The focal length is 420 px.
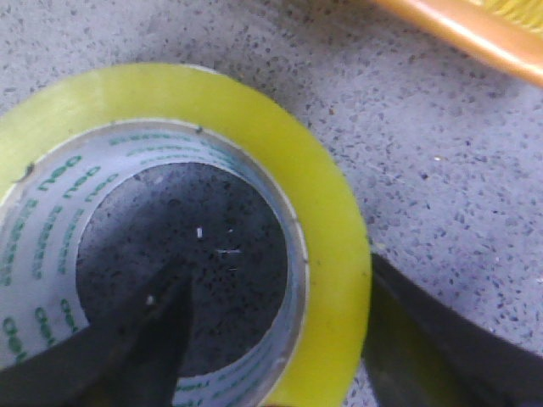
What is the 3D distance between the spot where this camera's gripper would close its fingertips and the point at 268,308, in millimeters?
29

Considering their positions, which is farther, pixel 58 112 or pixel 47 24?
pixel 47 24

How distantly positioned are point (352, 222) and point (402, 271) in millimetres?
58

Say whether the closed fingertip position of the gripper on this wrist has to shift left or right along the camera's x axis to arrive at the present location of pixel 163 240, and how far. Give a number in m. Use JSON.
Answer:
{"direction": "left", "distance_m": 0.037}

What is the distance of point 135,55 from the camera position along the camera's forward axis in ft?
0.510

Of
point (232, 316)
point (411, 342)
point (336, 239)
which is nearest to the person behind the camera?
point (411, 342)

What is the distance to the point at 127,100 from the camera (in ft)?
0.338

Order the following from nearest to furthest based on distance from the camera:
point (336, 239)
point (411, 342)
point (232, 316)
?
point (411, 342)
point (336, 239)
point (232, 316)

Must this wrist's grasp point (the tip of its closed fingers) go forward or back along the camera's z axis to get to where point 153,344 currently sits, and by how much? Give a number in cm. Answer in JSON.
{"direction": "back", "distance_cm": 3.4}

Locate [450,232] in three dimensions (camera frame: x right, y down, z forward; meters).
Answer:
(0.064, 0.017, 0.151)

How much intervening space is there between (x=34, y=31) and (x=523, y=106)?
182 millimetres

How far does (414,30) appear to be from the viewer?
15.8 cm

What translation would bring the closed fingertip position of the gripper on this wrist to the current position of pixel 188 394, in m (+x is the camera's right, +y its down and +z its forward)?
(-0.024, 0.028, 0.007)

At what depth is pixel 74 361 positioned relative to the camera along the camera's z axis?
63 millimetres

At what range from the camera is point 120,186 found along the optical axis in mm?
147

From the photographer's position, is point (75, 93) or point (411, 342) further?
point (75, 93)

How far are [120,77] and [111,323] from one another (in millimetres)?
59

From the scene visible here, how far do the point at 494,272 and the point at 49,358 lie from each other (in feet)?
0.464

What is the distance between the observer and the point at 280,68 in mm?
156

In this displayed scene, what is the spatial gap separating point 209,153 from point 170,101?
25mm

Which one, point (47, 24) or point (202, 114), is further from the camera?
point (47, 24)

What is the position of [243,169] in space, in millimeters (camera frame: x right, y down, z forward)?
(-7, -5, 110)

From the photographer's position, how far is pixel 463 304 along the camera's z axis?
0.486 feet

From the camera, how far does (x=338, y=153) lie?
0.153 meters

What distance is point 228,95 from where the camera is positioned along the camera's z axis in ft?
0.343

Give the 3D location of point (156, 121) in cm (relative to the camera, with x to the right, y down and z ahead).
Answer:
(-2.9, -1.6, 10.4)

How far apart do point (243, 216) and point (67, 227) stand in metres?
0.056
